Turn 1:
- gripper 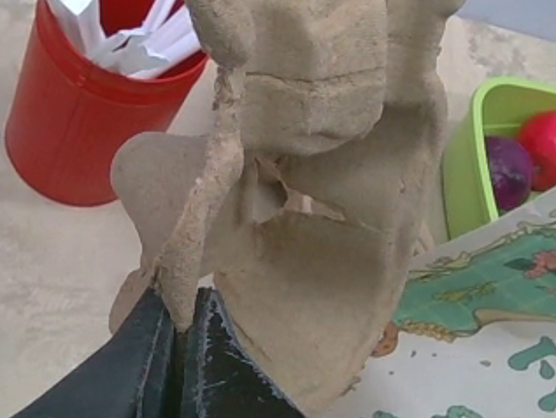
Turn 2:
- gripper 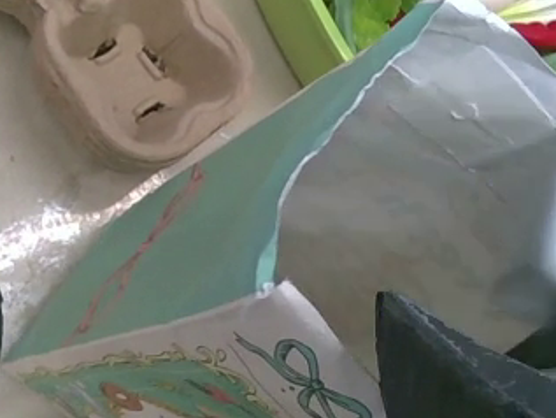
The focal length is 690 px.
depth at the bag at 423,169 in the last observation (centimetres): 24.0
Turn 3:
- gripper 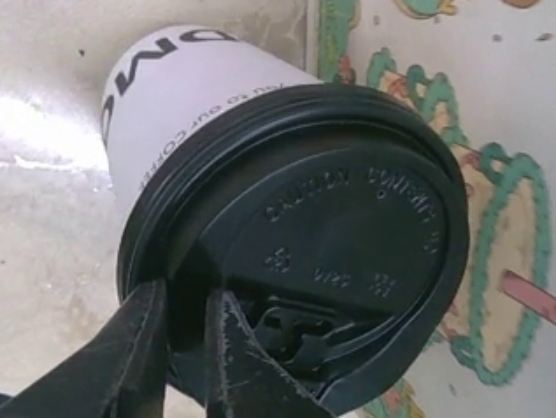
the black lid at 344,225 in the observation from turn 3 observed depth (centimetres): 15.3
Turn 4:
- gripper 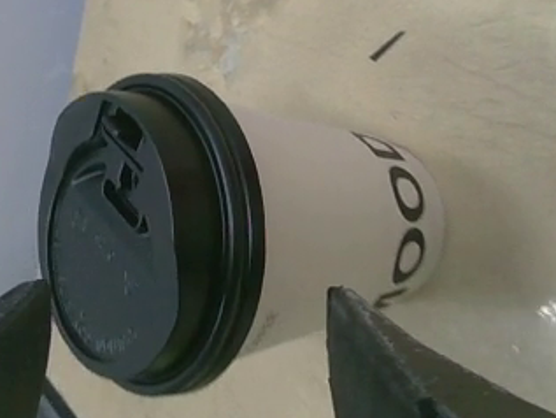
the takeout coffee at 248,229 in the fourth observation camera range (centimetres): 16.4
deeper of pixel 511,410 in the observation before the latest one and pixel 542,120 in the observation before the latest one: pixel 511,410 in the observation before the latest one
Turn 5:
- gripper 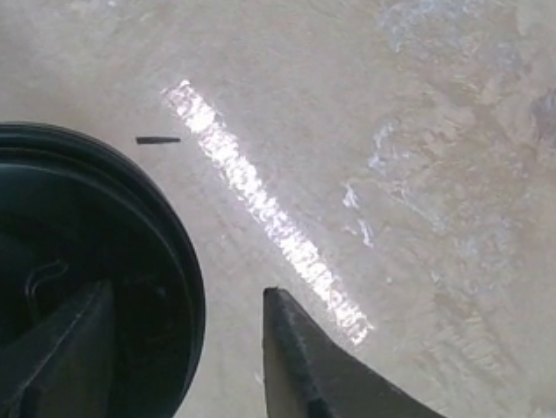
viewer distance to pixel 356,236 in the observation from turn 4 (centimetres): 20.2
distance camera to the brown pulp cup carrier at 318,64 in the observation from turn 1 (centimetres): 12.3
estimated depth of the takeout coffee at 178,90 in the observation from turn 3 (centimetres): 17.8
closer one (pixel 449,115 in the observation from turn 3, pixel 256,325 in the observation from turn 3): pixel 256,325 in the observation from turn 3
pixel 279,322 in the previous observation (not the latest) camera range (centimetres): 18.2
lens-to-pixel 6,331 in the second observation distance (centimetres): 35.8
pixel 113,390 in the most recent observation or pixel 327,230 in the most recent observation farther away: pixel 327,230 in the most recent observation
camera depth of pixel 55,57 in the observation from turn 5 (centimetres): 24.3
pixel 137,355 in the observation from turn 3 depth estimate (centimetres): 10.3
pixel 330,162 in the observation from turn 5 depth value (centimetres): 28.0
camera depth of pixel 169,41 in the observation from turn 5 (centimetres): 25.3
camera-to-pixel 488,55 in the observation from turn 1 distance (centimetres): 78.8
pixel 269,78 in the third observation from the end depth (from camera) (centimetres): 16.5
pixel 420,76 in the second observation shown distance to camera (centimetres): 21.0
